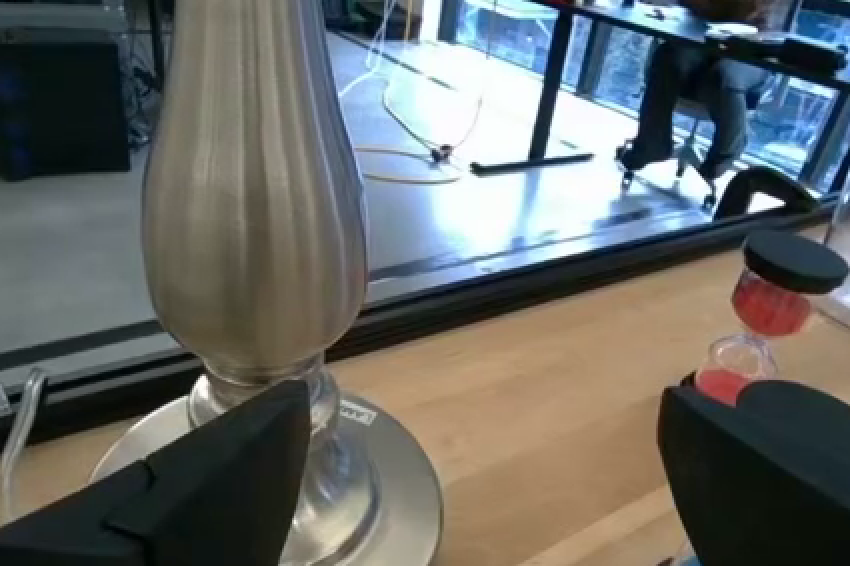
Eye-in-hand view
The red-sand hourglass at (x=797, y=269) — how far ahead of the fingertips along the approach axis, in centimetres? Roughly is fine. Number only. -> 18
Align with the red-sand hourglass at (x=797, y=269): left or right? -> right
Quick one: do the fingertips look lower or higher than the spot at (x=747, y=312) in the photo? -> lower
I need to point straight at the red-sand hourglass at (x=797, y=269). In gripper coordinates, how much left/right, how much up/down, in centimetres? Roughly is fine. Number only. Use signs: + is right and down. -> (16, 3)
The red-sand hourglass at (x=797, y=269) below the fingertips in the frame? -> no
